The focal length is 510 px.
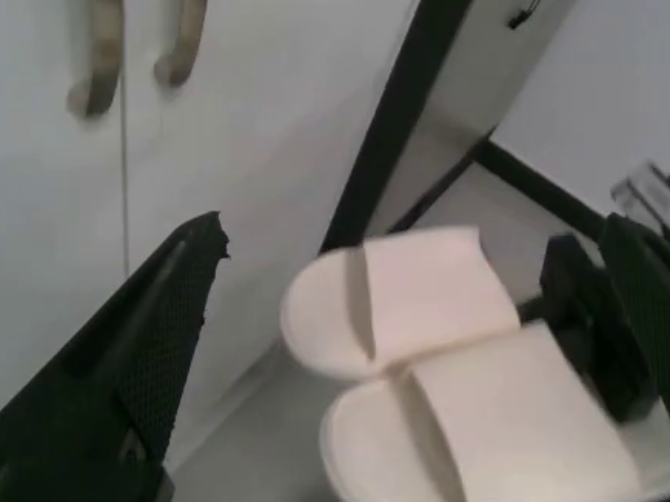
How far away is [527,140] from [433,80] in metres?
0.978

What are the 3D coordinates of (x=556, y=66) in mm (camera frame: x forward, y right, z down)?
(1373, 625, -522)

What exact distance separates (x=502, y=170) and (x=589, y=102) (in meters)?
0.334

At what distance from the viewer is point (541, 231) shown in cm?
152.5

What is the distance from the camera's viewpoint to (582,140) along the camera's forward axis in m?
1.441

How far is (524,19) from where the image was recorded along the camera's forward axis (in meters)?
0.869

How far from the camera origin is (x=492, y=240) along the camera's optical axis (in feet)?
4.645

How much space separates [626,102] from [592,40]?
194mm

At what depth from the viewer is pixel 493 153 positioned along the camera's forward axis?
160.0 cm

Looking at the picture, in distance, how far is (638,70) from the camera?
1.272m

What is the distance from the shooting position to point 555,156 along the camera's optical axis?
4.958ft

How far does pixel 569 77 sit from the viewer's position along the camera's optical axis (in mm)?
1371

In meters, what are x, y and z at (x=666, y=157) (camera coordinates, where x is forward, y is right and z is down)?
(1.341, 0.930, -0.263)
